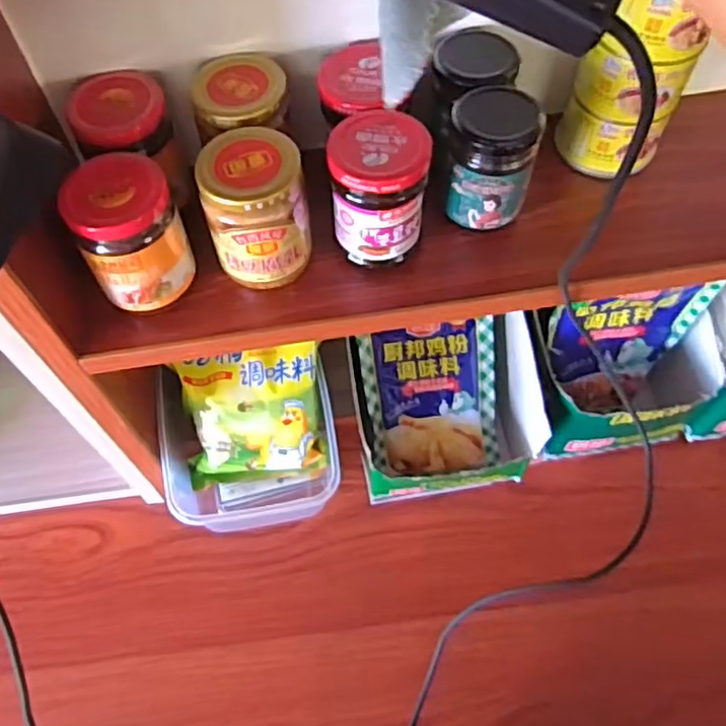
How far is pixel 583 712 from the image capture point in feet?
1.94

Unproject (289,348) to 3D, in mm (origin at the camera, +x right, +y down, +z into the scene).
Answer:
(-72, -14, 613)

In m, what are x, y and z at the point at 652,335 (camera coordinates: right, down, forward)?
(0.275, -0.026, 0.632)

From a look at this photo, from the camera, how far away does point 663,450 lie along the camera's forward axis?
743 mm

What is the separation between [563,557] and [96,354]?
479mm

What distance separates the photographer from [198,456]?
65.2 cm

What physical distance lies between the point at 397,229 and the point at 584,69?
0.585ft

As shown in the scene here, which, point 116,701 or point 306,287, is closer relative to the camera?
point 306,287

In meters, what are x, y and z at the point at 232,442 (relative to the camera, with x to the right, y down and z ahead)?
(-0.130, 0.079, 0.622)

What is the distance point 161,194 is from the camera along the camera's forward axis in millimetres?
383

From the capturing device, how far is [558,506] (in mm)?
664

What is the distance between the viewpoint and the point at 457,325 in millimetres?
643

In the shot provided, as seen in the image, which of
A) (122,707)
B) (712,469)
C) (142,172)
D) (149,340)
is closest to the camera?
(142,172)

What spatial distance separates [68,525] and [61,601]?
0.08m

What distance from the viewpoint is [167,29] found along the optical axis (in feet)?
1.41

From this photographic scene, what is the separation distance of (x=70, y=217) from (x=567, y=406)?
0.44 m

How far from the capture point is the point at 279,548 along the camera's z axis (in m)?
0.64

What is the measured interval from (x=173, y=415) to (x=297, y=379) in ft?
0.44

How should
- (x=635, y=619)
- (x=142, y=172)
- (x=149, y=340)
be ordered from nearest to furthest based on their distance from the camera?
1. (x=142, y=172)
2. (x=149, y=340)
3. (x=635, y=619)

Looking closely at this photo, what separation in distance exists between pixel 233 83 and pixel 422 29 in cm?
23.2

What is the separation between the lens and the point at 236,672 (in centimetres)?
58.3

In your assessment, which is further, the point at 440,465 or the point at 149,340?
the point at 440,465

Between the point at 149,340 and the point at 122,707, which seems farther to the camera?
the point at 122,707
